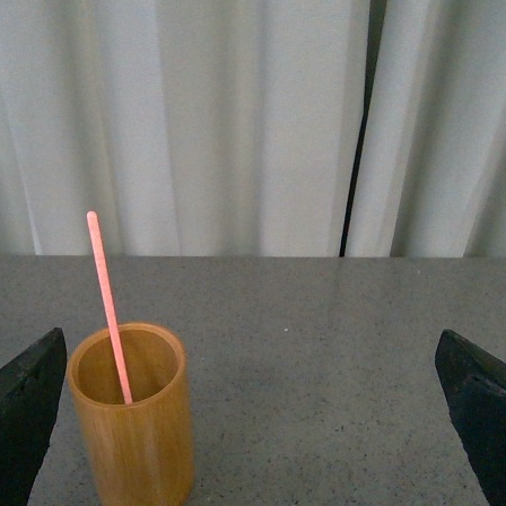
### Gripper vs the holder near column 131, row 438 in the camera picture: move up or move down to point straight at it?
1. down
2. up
1

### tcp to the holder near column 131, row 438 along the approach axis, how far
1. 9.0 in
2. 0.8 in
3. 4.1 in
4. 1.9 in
3

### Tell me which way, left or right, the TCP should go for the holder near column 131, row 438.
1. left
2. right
1

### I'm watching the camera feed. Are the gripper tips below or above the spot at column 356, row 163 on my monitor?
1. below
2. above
1

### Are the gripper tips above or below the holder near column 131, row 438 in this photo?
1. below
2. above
2

